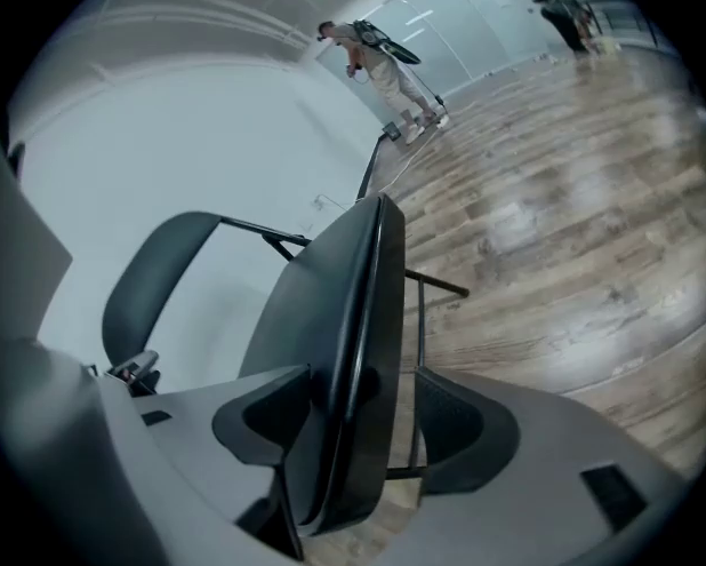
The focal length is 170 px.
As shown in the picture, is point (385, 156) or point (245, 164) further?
point (385, 156)

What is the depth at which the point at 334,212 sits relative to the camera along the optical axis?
121.6cm

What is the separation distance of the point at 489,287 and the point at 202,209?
43.78 inches

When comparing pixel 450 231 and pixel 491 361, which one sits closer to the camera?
pixel 491 361

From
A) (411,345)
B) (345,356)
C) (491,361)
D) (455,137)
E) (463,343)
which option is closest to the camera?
(345,356)

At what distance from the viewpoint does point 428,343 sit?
484 millimetres

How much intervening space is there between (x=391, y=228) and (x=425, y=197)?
0.896 meters

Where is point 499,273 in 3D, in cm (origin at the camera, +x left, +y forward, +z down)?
(-42.8, 41.3, -2.5)

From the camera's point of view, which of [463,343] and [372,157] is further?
[372,157]

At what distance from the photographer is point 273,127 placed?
1017 millimetres

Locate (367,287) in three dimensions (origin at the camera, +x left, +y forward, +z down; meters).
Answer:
(-0.010, 0.121, 0.003)

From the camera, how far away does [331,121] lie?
1.785 meters

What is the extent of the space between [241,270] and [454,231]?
872 millimetres

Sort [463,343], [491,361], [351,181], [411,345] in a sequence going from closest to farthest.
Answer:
[491,361], [463,343], [411,345], [351,181]

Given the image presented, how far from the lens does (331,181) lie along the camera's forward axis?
131.9 centimetres

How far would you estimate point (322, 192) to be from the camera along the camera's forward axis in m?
1.189

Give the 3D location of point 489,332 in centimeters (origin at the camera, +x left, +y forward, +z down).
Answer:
(-35.4, 37.1, 12.9)

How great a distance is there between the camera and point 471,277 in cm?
48.1

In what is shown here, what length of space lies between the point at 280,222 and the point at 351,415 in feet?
3.171

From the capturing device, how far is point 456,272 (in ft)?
1.741

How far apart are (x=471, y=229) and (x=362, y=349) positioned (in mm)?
679

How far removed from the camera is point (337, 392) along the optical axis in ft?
0.269

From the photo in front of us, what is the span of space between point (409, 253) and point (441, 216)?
22.8cm
